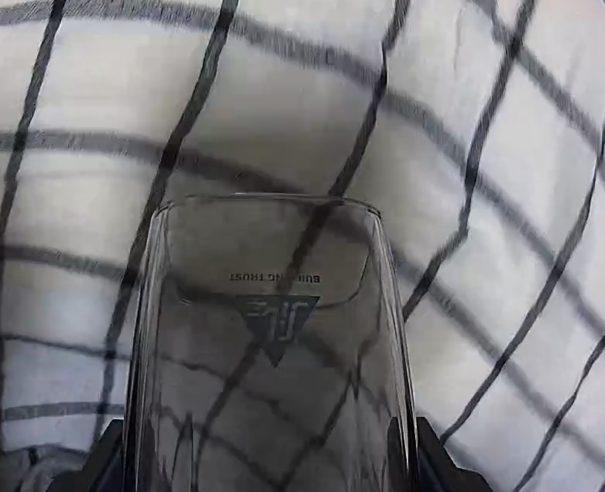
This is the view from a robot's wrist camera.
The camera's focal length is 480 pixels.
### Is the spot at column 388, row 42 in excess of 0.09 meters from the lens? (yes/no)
Yes.

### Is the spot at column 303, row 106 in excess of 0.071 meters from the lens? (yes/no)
Yes.

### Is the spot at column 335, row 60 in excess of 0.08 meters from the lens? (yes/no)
Yes.

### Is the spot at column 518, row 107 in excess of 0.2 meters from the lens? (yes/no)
No.

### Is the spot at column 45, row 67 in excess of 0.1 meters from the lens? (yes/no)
Yes.

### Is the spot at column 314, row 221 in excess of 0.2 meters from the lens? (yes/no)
No.

